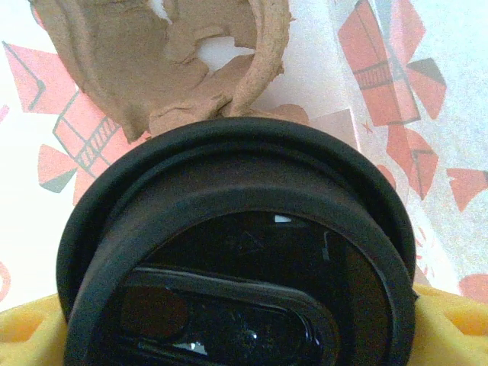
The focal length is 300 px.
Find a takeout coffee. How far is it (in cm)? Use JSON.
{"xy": [235, 252], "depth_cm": 6.6}
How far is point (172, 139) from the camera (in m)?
0.071
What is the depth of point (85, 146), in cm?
19.5
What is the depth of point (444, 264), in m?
0.207
